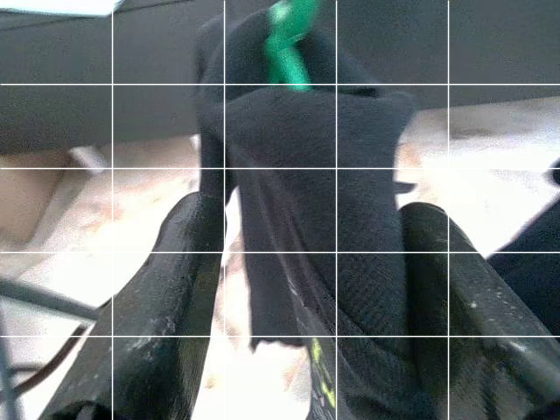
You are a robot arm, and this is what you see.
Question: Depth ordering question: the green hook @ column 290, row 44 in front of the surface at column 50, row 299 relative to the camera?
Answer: yep

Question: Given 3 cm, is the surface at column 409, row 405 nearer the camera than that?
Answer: nope

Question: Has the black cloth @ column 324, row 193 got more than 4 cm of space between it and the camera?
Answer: yep

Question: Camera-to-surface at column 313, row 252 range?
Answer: 7 cm

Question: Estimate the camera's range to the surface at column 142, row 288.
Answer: 6 cm

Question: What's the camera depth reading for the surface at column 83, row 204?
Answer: 109 cm

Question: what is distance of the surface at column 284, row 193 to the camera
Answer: 7 cm

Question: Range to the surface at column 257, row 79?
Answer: 9 cm

